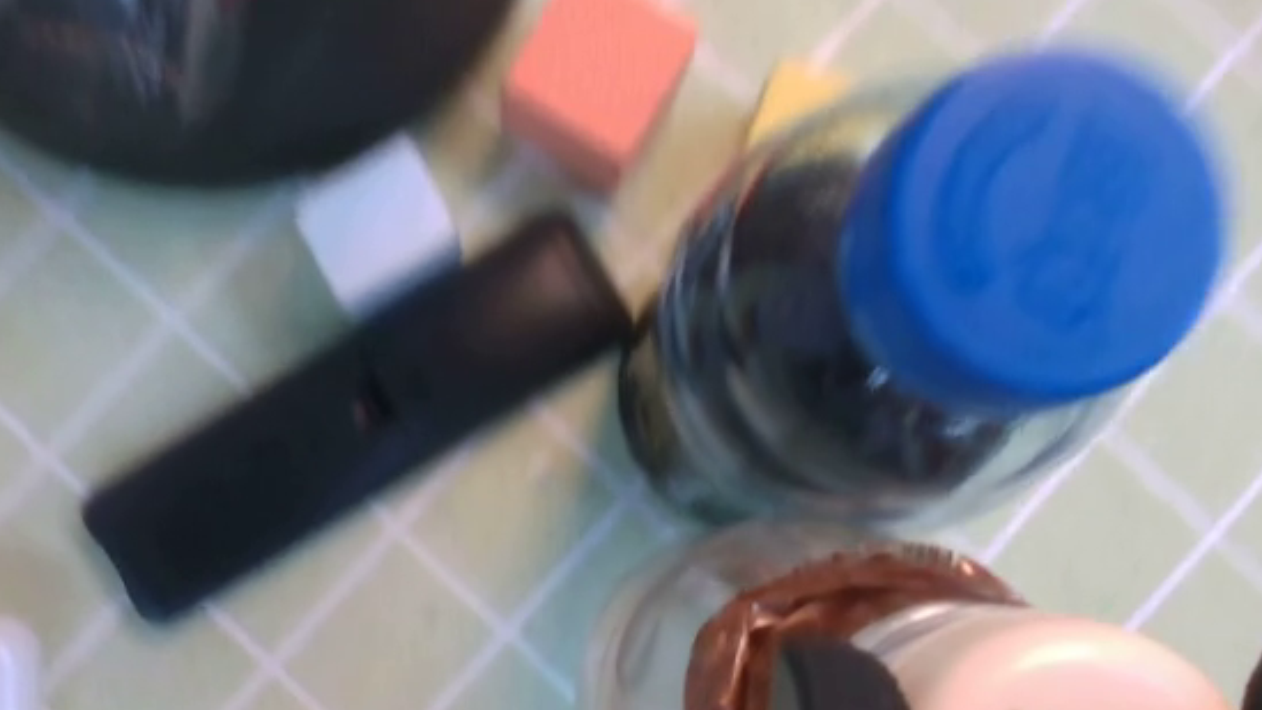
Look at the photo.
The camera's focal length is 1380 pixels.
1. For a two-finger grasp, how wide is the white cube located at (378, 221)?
About 3 cm
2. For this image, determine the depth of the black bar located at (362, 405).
About 35 cm
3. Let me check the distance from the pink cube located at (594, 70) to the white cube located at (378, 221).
About 6 cm
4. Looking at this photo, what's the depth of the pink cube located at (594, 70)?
About 33 cm
